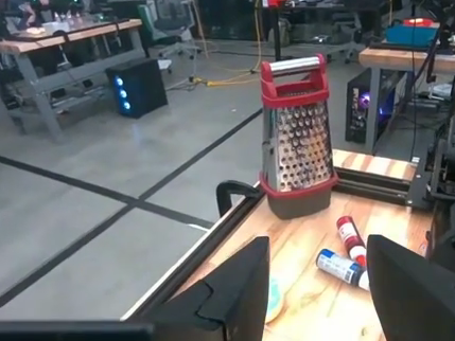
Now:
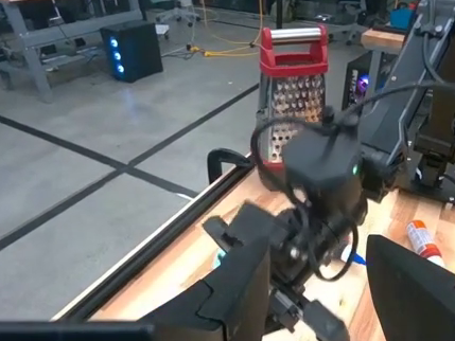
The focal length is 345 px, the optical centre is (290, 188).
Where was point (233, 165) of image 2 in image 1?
[243, 196]
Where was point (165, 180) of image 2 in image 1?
[177, 212]
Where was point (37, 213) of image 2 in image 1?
[53, 254]
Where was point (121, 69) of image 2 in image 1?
[127, 106]
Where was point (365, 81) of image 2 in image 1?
[366, 97]
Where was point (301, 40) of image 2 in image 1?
[301, 70]
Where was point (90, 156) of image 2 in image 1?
[102, 193]
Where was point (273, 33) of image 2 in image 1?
[272, 66]
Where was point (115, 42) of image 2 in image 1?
[120, 81]
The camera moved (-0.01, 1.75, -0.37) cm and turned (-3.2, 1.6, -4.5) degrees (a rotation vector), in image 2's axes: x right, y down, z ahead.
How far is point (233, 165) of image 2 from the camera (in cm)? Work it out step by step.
Same point in image 1: (243, 196)
Lens distortion: small
Corrected for the turn = (243, 196) rotated by (3.2, -1.6, 4.5) degrees = (233, 173)
Parallax in y = 173 − 165 = 8 px, too small to triangulate
Depth ≈ 78.2 cm
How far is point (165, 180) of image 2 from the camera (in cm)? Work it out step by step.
Same point in image 1: (177, 212)
Lens distortion: small
Corrected for the turn = (177, 212) rotated by (3.2, -1.6, 4.5) degrees = (166, 183)
Parallax in y = 183 − 180 = 3 px, too small to triangulate
Depth ≈ 221.7 cm
